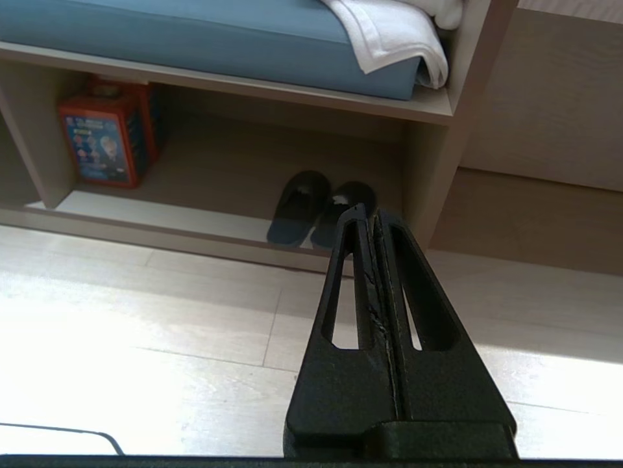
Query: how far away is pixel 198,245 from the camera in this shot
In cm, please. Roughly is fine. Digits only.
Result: 98
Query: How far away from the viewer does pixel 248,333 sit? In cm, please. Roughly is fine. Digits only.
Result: 86
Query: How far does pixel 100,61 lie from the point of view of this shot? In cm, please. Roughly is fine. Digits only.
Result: 72
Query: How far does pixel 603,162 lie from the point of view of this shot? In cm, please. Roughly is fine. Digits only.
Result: 124
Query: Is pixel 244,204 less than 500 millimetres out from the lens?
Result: No.
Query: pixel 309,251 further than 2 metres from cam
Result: No.
